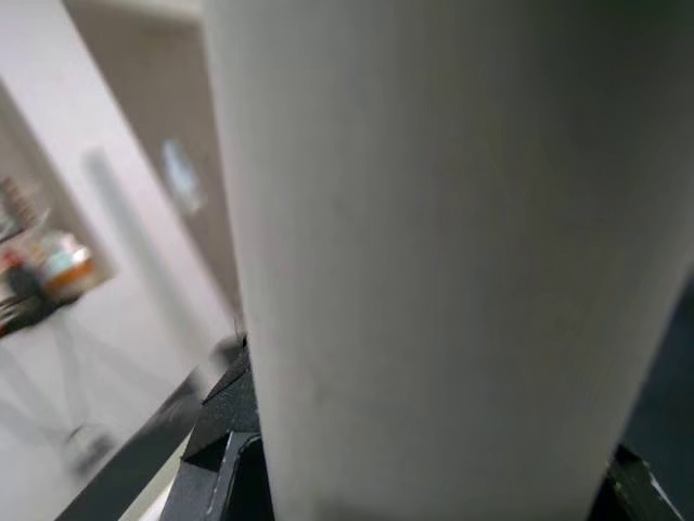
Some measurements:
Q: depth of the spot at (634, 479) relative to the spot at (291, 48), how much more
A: Approximately 2.2 cm.
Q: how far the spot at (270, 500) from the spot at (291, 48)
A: Roughly 6.2 cm.
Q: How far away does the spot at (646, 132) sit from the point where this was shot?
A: Estimated at 4.0 cm.
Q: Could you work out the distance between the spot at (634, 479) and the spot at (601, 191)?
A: About 4.7 cm.
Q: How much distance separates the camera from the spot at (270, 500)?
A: Around 6.6 cm.
